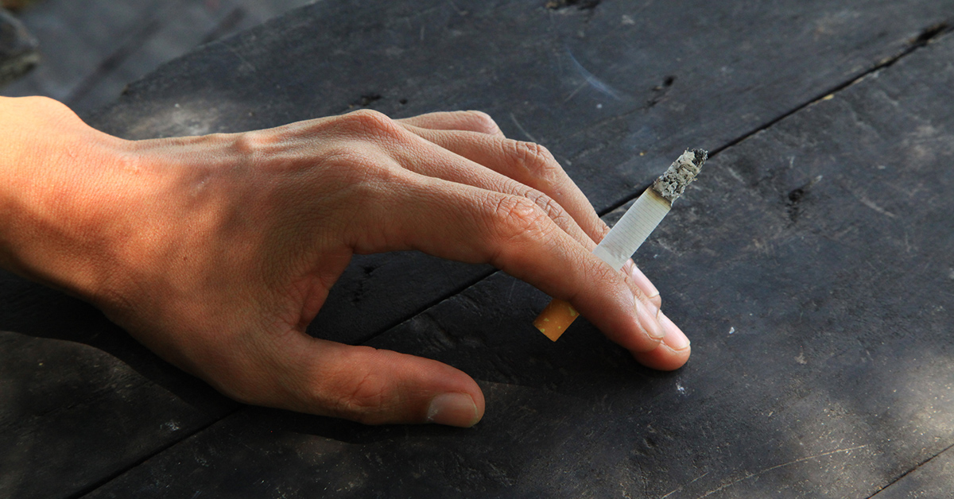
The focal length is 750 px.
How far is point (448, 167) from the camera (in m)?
0.238
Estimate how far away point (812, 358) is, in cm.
23.2
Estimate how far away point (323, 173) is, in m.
0.229
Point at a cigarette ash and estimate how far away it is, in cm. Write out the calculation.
Position in the image: (680, 175)
Edge pixels: (660, 195), (703, 151)
Size in pixels = √((703 − 660)² + (195 − 151)²) = 62 px
True size ≈ 1.7 cm
Depth = focal length × true size / size in pixels = 750 × 1.7 / 62 = 20.6 cm
